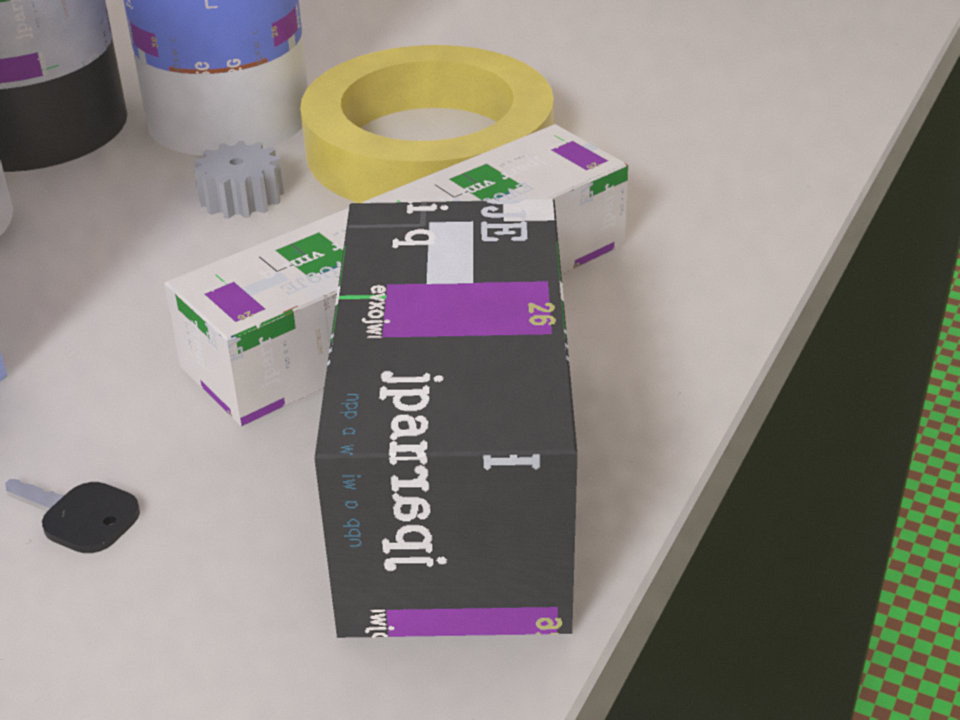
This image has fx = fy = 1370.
[INFO] closer one (the box seen at (449, 424), point (20, 403)): The box seen at (449, 424)
[INFO] distance camera to the gear seen at (238, 179): 565mm
[INFO] point (30, 86) camera distance: 587mm
[INFO] camera-nearest of point (337, 332) and point (751, 33): Point (337, 332)
[INFO] the key seen at (81, 513) distance to camera: 430mm
